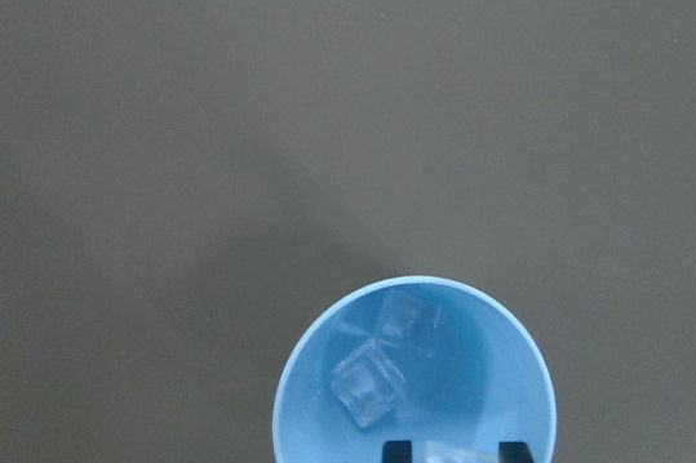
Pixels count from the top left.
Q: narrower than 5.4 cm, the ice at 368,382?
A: yes
